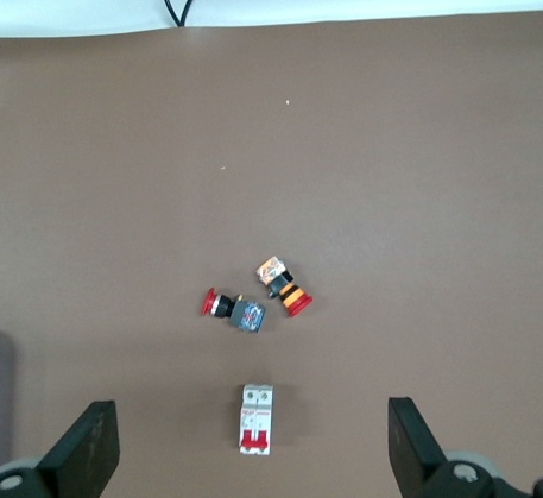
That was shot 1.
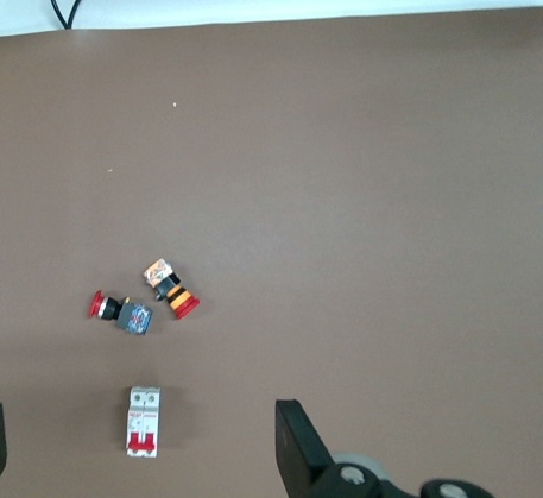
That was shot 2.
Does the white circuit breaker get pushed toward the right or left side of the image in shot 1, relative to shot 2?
right
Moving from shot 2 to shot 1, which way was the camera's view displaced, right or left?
left
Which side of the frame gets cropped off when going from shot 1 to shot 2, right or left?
left
